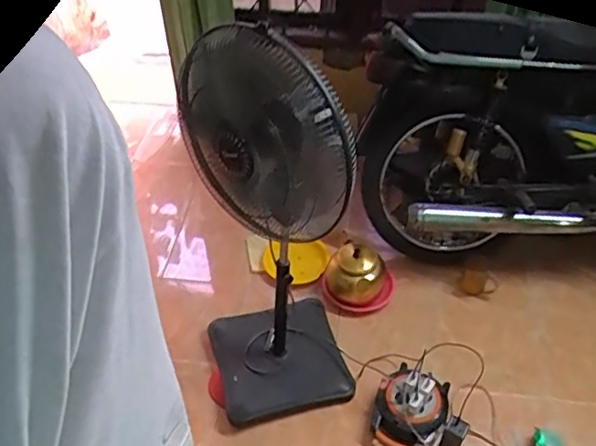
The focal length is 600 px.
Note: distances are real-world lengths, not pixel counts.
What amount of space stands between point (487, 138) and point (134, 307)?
1842mm

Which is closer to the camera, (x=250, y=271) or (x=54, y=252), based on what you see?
(x=54, y=252)

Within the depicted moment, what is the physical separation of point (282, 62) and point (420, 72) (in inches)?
30.47

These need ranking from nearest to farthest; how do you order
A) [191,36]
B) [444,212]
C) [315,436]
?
[315,436], [444,212], [191,36]

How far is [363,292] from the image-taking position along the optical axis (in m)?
1.748

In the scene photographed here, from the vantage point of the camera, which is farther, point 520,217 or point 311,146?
point 520,217

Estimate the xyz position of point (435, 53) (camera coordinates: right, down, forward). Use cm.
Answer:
(38.2, -47.1, 166.7)

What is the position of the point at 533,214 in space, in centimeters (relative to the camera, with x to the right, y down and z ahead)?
(65.8, -2.4, 167.7)

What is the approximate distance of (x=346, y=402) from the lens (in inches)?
63.49

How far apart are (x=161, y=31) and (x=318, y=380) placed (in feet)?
4.856

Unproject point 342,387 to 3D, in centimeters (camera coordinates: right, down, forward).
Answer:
(12.1, 44.9, 164.0)

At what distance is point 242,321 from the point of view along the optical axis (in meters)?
1.748

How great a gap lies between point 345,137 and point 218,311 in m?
0.945

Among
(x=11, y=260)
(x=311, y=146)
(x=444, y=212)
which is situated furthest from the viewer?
(x=444, y=212)

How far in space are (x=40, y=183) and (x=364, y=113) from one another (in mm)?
1852

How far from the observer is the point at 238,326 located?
1750 mm

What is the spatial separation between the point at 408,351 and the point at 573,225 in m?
0.595

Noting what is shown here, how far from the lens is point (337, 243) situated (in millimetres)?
1963

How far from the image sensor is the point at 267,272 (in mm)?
1945

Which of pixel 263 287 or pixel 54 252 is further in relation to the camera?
pixel 263 287

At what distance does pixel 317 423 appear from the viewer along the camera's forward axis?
1.568m

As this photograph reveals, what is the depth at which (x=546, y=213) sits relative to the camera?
166.5 cm

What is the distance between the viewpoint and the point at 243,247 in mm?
2068
